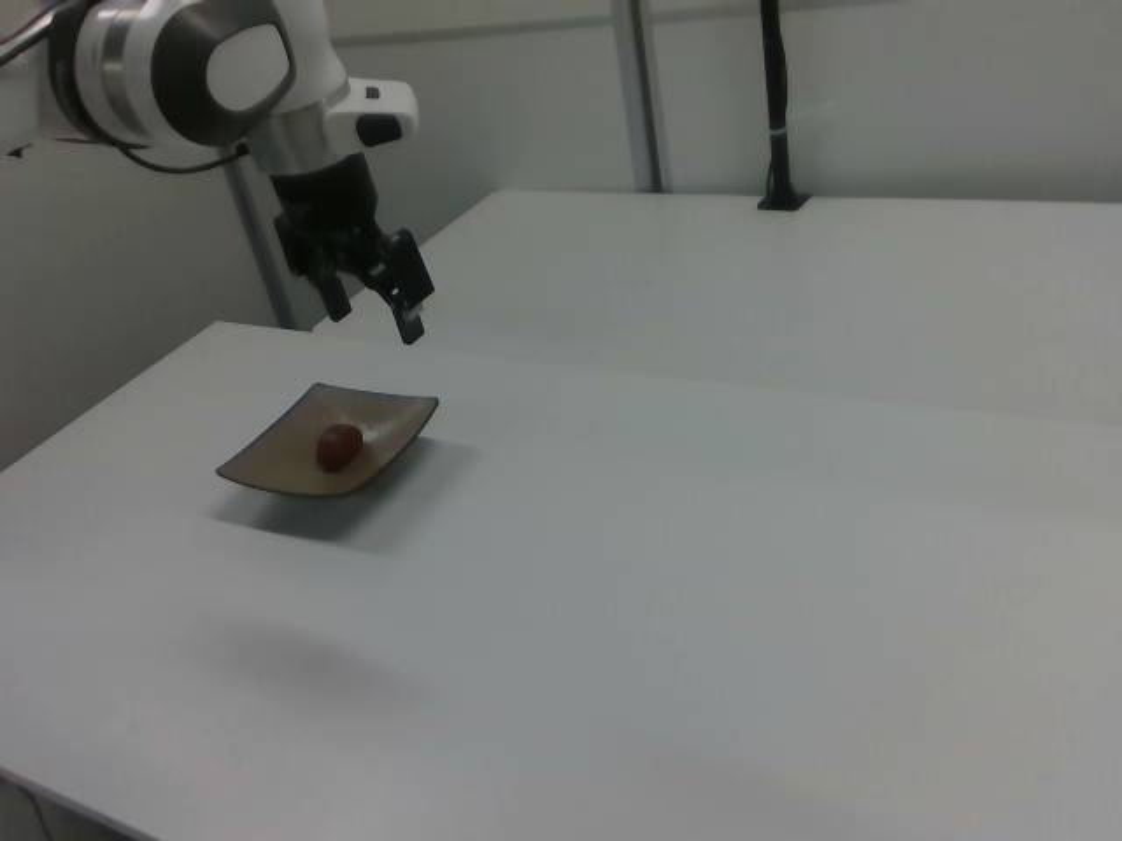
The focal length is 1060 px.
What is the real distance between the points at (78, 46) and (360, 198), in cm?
22.3
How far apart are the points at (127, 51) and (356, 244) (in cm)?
23.3
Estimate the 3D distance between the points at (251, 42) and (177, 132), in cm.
7.5
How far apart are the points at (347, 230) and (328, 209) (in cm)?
2.9
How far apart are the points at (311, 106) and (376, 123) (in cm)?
4.9
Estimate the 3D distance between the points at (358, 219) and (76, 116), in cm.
21.2
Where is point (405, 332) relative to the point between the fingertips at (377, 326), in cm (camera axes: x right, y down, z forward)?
3.1, 0.8, -4.1
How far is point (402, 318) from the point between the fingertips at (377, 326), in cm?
5.6
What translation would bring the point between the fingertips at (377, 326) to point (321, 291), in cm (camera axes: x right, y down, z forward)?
-4.9, -3.1, -0.2
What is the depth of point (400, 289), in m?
0.854
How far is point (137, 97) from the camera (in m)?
0.673
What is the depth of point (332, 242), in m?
0.873
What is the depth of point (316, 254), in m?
0.883
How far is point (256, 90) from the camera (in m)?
0.700
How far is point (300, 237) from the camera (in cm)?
90.8
